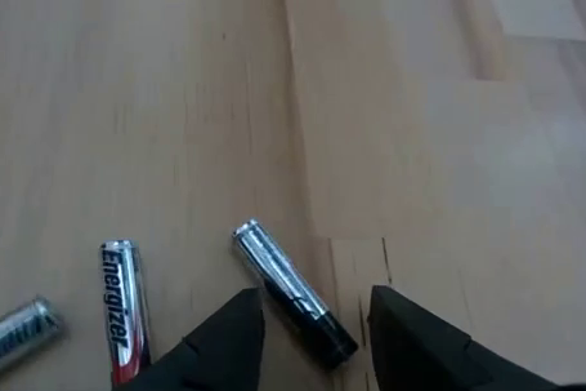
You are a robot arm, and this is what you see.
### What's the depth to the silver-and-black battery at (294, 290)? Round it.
10 cm.

